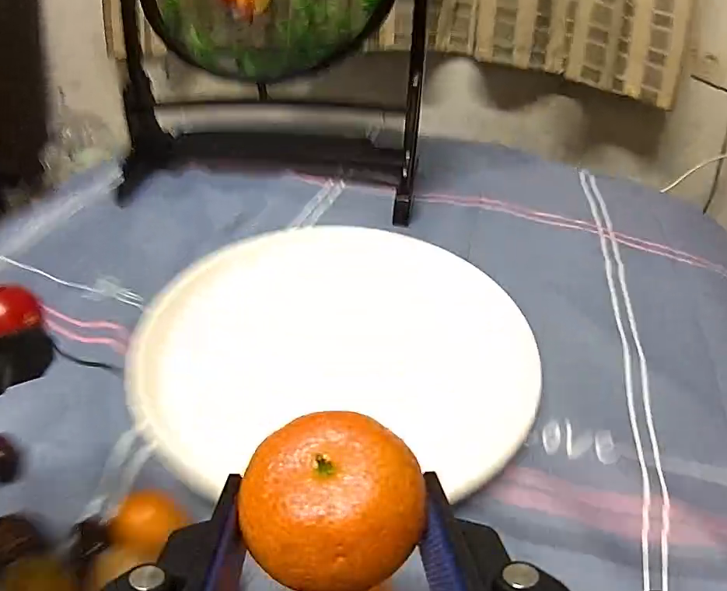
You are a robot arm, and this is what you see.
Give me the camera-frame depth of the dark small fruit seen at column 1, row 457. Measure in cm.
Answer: Roughly 22 centimeters.
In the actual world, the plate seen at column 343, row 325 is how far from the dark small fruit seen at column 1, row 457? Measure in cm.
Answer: About 25 centimeters apart.
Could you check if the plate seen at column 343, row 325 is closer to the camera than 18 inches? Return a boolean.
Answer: true
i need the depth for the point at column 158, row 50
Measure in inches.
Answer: Around 41 inches.
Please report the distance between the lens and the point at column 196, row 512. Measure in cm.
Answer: About 22 centimeters from the camera.
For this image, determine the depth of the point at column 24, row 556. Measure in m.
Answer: Estimated at 0.17 meters.
